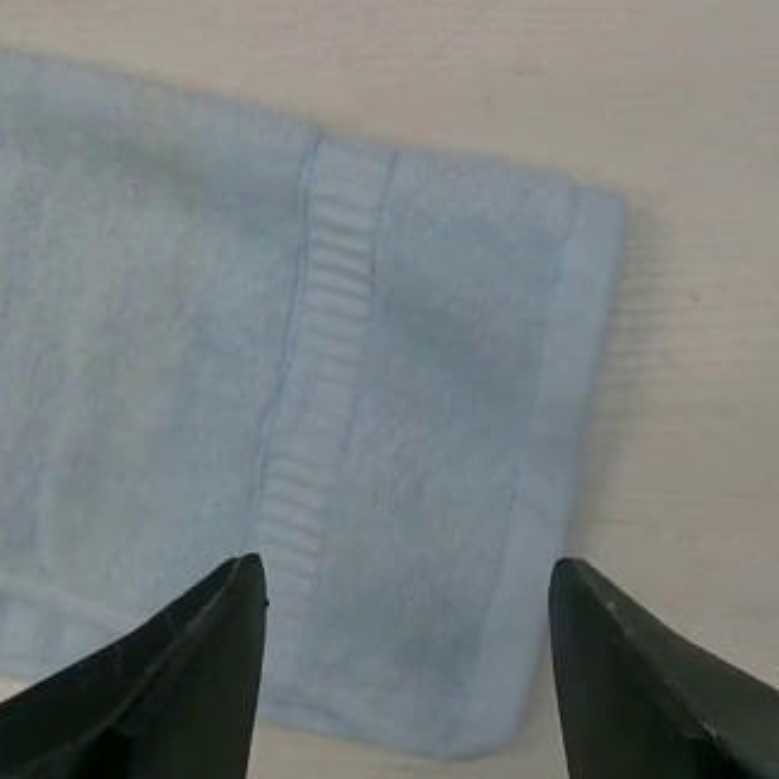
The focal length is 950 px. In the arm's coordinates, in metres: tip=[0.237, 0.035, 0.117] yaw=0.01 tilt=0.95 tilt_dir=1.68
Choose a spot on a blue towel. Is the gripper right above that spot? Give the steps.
Blue towel: pixel (6, 342)
Going straight down, the gripper lands at: (462, 558)
Error right in the picture ≈ -0.131 m
Error up in the picture ≈ 0.061 m
Picture right, in the arm's axes = (cos(yaw), sin(yaw)) = (cos(0.01), sin(0.01)) = (1.000, 0.010)
Picture up, in the arm's axes = (-sin(yaw), cos(yaw)) = (-0.010, 1.000)
Move = error right * picture right + error up * picture up = -0.131 * (1.000, 0.010) + 0.061 * (-0.010, 1.000) = (-0.132, 0.060) m
New position = tip + move = (0.237, 0.035) + (-0.132, 0.060) = (0.105, 0.095) m
Length of the move = sqrt((-0.132)^2 + 0.060^2) = 0.145 m
Lined up (within 0.02 m)? 0.145 >= 0.02, so no
